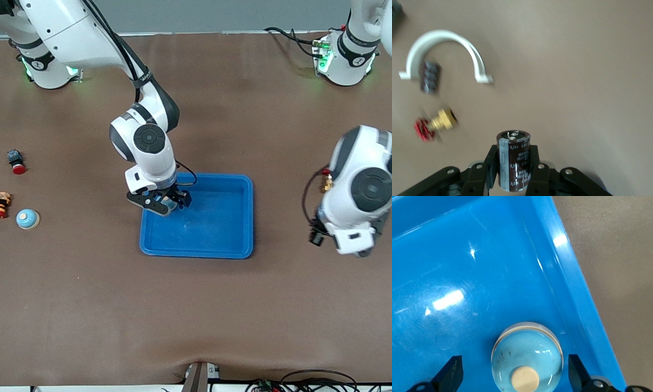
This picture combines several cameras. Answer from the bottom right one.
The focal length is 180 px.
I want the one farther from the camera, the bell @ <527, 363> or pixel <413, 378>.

Pixel <413, 378>.

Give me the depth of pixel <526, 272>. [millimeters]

163 mm.

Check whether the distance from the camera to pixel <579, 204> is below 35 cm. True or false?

True.

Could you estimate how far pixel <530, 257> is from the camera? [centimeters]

16.1 cm.

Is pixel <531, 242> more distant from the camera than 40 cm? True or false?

False.

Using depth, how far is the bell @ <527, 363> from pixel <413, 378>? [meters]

0.126 m.

